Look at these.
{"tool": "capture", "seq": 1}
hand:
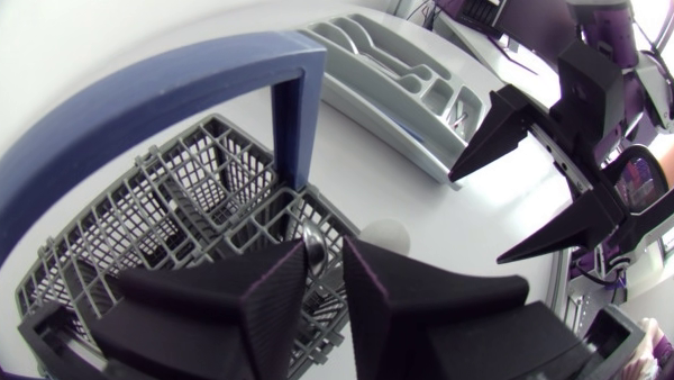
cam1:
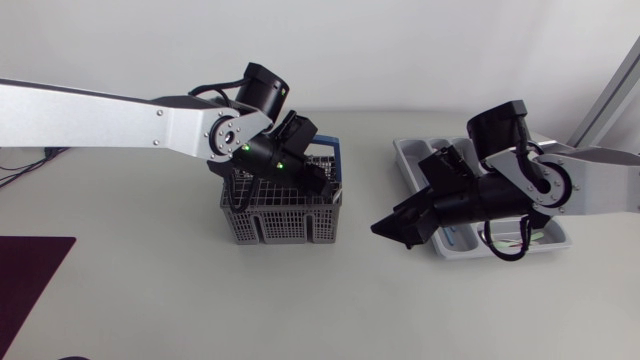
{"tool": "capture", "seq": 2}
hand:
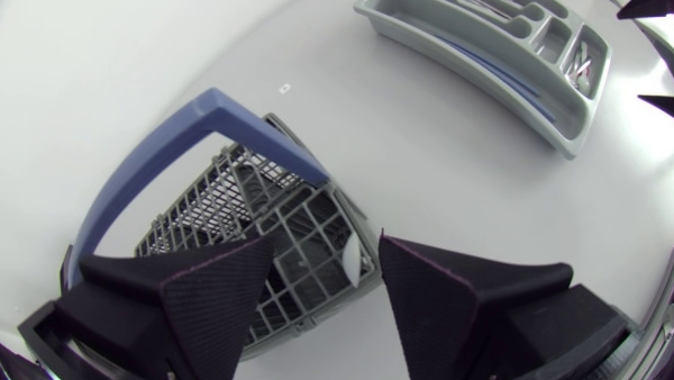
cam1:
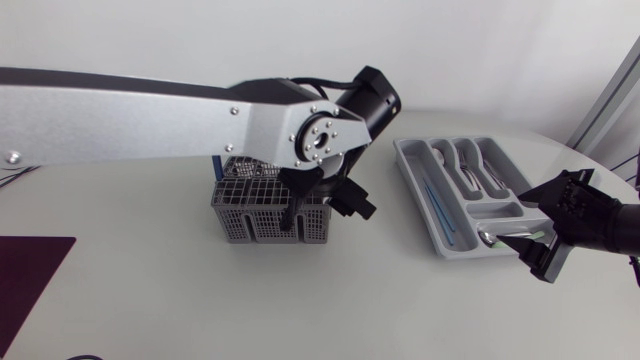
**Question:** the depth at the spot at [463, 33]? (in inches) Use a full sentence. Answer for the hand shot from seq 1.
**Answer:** The estimated depth of the spot at [463, 33] from the camera is 33.7 inches.

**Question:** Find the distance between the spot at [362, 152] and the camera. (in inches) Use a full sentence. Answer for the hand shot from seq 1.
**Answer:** The z-distance from the camera to the spot at [362, 152] is 13.0 inches.

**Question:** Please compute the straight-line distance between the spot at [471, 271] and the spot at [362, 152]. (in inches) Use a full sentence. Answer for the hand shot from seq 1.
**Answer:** From the spot at [471, 271] to the spot at [362, 152] it is 8.4 inches.

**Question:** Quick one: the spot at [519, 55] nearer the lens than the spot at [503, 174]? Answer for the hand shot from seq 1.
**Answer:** no

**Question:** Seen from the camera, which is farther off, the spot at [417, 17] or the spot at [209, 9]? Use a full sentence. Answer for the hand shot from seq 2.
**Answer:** Of the spot at [417, 17] and the spot at [209, 9], the camera is farther from the spot at [209, 9].

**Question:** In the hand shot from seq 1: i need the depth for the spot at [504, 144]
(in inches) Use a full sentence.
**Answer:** The camera is separated from the spot at [504, 144] by 6.9 inches.

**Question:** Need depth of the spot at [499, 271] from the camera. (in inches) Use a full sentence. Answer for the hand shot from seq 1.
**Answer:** The spot at [499, 271] sits 11.4 inches from the camera.

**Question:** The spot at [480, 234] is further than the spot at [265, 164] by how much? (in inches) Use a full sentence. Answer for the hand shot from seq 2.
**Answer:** The camera's distance to the spot at [480, 234] is greater than its distance to the spot at [265, 164] by 1.8 inches.

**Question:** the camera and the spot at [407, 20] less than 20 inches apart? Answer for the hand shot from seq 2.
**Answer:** yes

